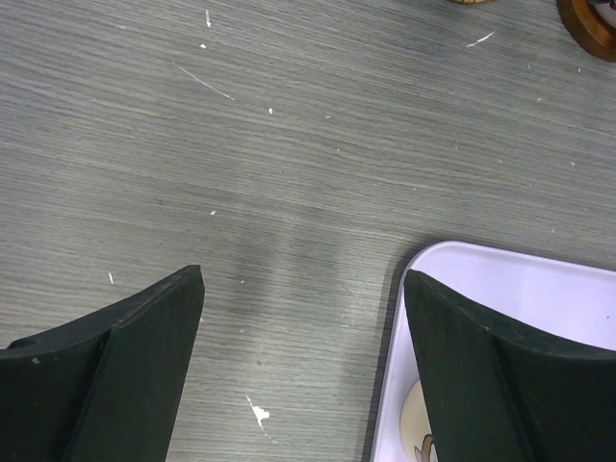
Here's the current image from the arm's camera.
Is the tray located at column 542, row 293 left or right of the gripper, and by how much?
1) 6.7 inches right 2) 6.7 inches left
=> 1) 6.7 inches right
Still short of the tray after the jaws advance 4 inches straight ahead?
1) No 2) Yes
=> 1) No
